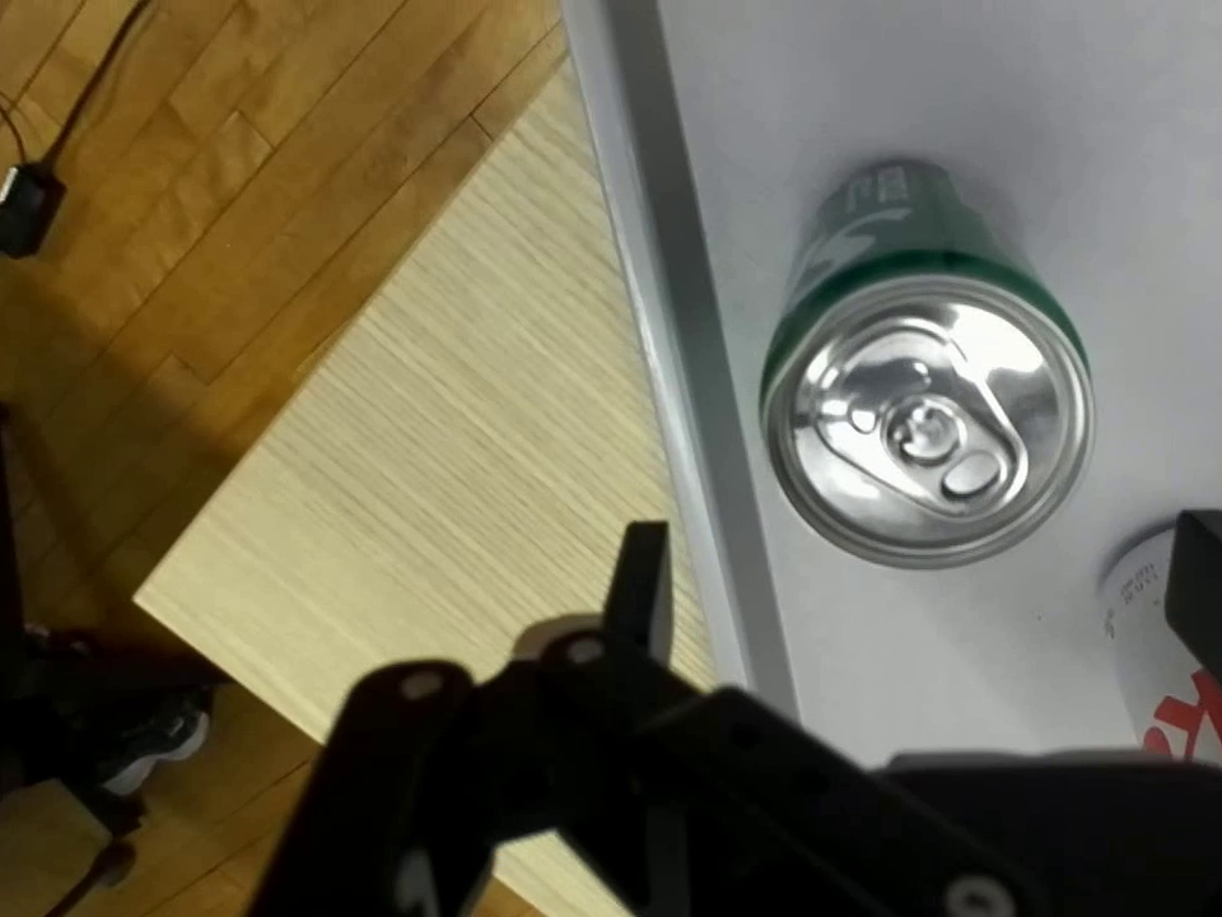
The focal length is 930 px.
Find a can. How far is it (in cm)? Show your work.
Pixel: (927, 403)
Opposite edges: (785, 492), (1032, 274)
Span in pixels = √((1032 − 785)² + (492 − 274)²) = 329 px
Actual span ≈ 5.2 cm
Depth = focal length × actual span ÷ span in pixels = 930 × 5.2 ÷ 329 = 14.7 cm
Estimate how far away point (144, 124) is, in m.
1.081
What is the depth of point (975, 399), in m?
0.147
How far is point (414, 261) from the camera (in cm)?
26.7
